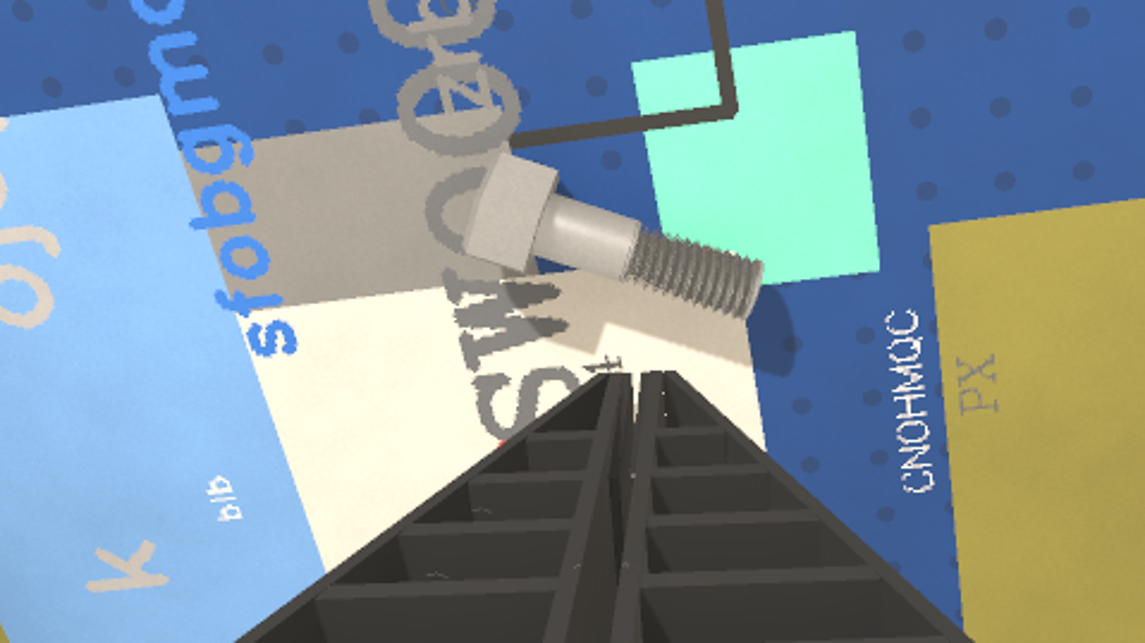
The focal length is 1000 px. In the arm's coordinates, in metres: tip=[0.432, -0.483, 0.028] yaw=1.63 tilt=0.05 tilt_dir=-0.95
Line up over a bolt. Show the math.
Bolt: at (598, 240)
Spot straight below the gripper: (675, 217)
Offset right in the picture ≈ -0.012 m
Offset up in the picture ≈ 0.002 m
Picture right, in the arm's axes = (cos(yaw), sin(yaw)) = (cos(1.63), sin(1.63)) = (-0.059, 0.998)
Picture up, in the arm's axes = (-sin(yaw), cos(yaw)) = (-0.998, -0.059)
Move = offset right × picture right + offset up × picture up = -0.012 × (-0.059, 0.998) + 0.002 × (-0.998, -0.059) = (-0.001, -0.012) m
New position = tip + move = (0.432, -0.483) + (-0.001, -0.012) = (0.431, -0.495) m
Distance to move = √((-0.001)² + (-0.012)²) = 0.012 m
Lined up to begin with (within 0.02 m)? 0.012 < 0.02, so yes
